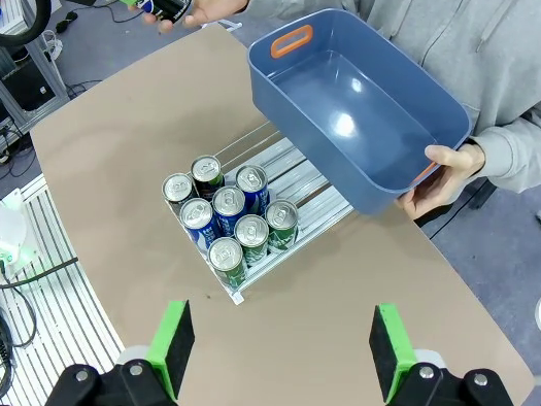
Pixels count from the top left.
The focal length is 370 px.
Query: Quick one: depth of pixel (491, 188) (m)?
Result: ~1.509 metres
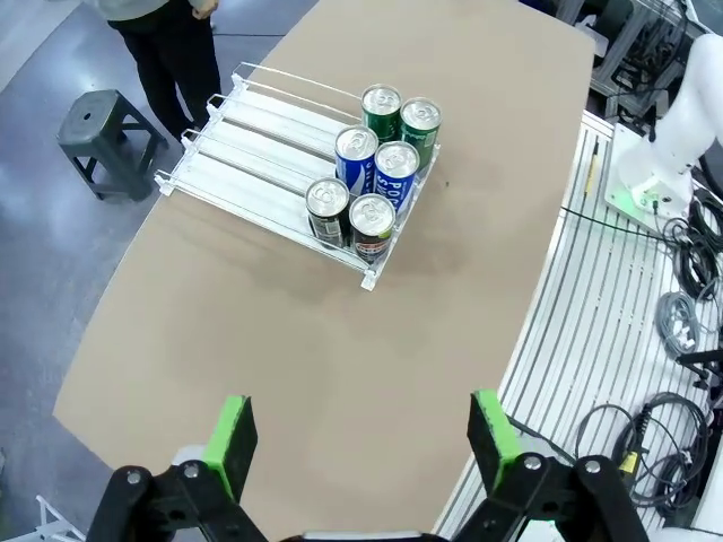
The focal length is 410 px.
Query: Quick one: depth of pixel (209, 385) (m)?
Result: ~0.522 metres
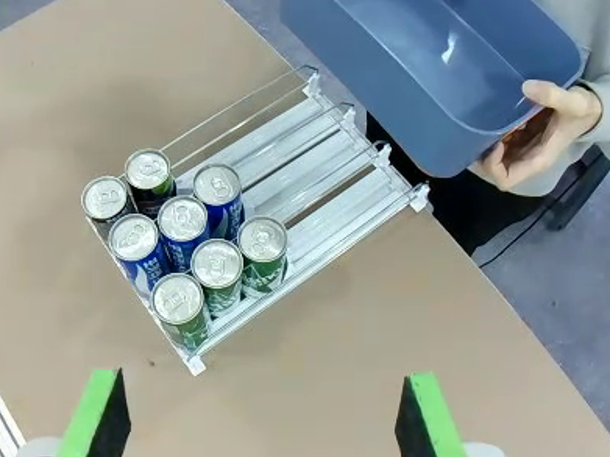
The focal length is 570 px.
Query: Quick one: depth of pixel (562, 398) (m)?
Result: ~0.670 metres
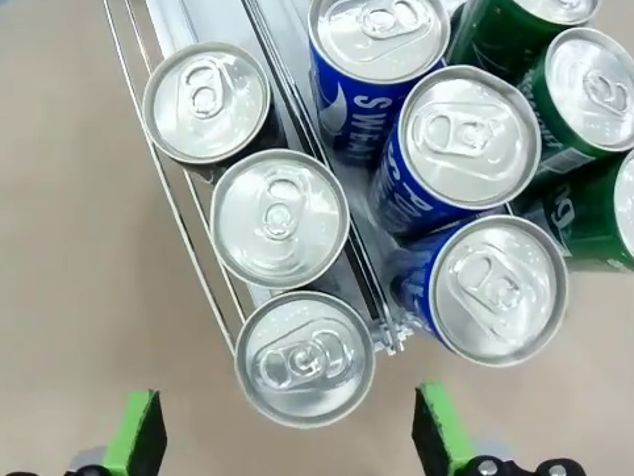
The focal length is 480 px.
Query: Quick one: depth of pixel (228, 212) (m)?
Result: ~0.175 metres
